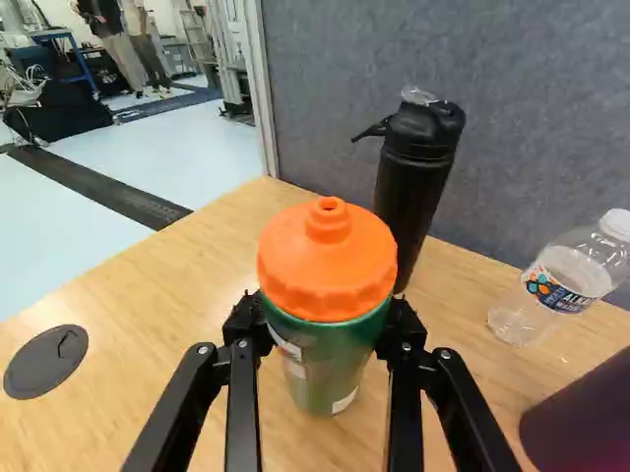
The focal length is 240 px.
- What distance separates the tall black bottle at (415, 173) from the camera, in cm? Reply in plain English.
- I'd say 22.1 centimeters.
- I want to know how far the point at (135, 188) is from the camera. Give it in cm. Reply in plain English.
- 190.9 centimeters.
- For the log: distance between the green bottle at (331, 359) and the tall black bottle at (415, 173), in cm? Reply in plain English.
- 18.2 centimeters or so.
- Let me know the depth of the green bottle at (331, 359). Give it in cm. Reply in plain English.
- The camera is 11.9 centimeters from the green bottle at (331, 359).
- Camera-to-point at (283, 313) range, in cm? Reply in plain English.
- Its depth is about 9.9 centimeters.
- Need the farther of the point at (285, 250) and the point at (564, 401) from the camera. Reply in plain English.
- The point at (564, 401).
